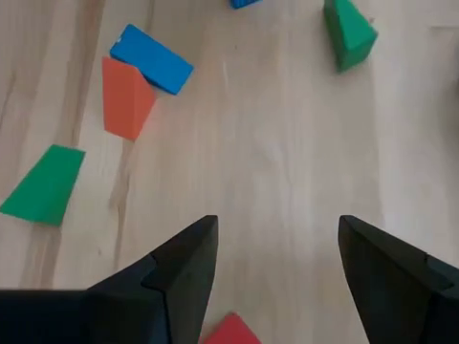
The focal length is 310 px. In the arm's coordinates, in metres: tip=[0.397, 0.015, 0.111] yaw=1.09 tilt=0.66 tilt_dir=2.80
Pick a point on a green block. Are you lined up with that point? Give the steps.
Green block: pixel (35, 202)
Spot straight below the gripper: (282, 245)
Gap right in the picture ≈ -0.173 m
Gap up in the picture ≈ 0.029 m
Picture right, in the arm's axes = (cos(yaw), sin(yaw)) = (cos(1.09), sin(1.09)) = (0.462, 0.887)
Picture up, in the arm's axes = (-sin(yaw), cos(yaw)) = (-0.887, 0.462)
Move = gap right × picture right + gap up × picture up = -0.173 × (0.462, 0.887) + 0.029 × (-0.887, 0.462) = (-0.106, -0.140) m
Target = tip + move = (0.397, 0.015) + (-0.106, -0.140) = (0.291, -0.125) m
Distance to move = √((-0.106)² + (-0.140)²) = 0.176 m
Lined up (within 0.02 m)? 0.176 ≥ 0.02, so no
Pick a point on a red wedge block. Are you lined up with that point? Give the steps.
Red wedge block: pixel (129, 96)
Spot straight below the gripper: (282, 245)
Gap right in the picture ≈ -0.106 m
Gap up in the picture ≈ 0.105 m
Picture right, in the arm's axes = (cos(yaw), sin(yaw)) = (cos(1.09), sin(1.09)) = (0.462, 0.887)
Picture up, in the arm's axes = (-sin(yaw), cos(yaw)) = (-0.887, 0.462)
Move = gap right × picture right + gap up × picture up = -0.106 × (0.462, 0.887) + 0.105 × (-0.887, 0.462) = (-0.142, -0.046) m
Target = tip + move = (0.397, 0.015) + (-0.142, -0.046) = (0.255, -0.031) m
Distance to move = √((-0.142)² + (-0.046)²) = 0.149 m
Lined up (within 0.02 m)? 0.149 ≥ 0.02, so no
